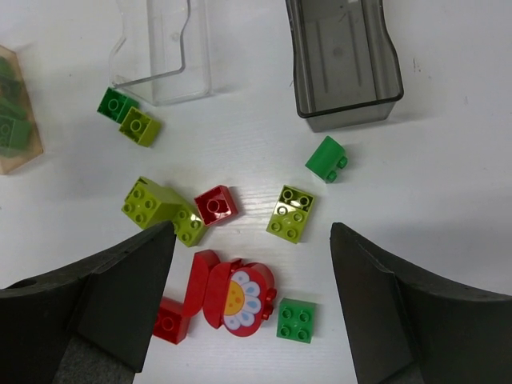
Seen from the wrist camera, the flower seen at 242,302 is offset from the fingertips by 1.3 cm to the left.
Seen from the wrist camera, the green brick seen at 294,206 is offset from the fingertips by 3.4 cm to the right.
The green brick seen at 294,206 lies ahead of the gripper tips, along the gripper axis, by 9.6 cm.
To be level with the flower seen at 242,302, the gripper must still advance 2.4 cm.
